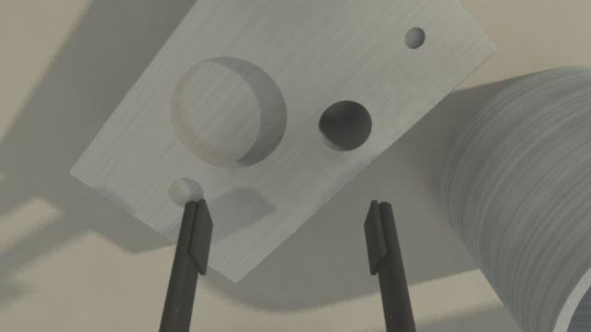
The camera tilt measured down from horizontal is 65 deg.
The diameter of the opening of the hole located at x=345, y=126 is 0.7 inches.
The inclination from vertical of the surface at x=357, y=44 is 90 deg.
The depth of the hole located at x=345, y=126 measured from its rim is 1.3 inches.
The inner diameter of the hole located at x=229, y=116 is 1.5 inches.
